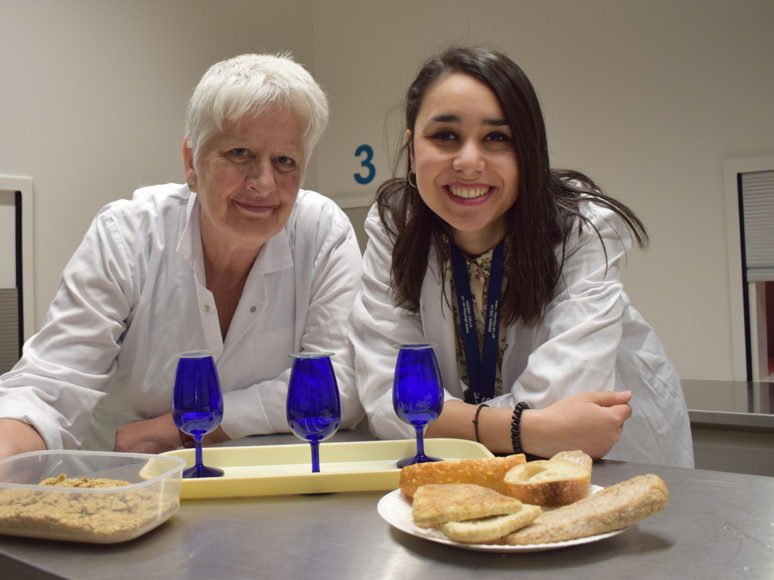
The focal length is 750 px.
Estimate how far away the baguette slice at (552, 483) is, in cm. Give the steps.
Opposite edges: (503, 482), (589, 482)
Real size: about 10.0 cm
Size in pixels = 589 - 503 = 86 px
Depth = focal length * real size / size in pixels = 750 * 10.0 / 86 = 87.2 cm
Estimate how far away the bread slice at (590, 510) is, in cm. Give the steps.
Opposite edges: (508, 544), (663, 480)
Real size: about 17.7 cm
Size in pixels = sqrt((663 - 508)^2 + (544 - 480)^2) = 168 px
Depth = focal length * real size / size in pixels = 750 * 17.7 / 168 = 79.0 cm
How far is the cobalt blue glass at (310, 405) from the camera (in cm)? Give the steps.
Opposite edges: (314, 351), (314, 472)
Real size: about 16.9 cm
Size in pixels = 472 - 351 = 121 px
Depth = focal length * real size / size in pixels = 750 * 16.9 / 121 = 104.8 cm
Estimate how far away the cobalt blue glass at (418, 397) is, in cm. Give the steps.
Opposite edges: (414, 343), (420, 463)
Real size: about 17.1 cm
Size in pixels = sqrt((420 - 414)^2 + (463 - 343)^2) = 120 px
Depth = focal length * real size / size in pixels = 750 * 17.1 / 120 = 106.9 cm
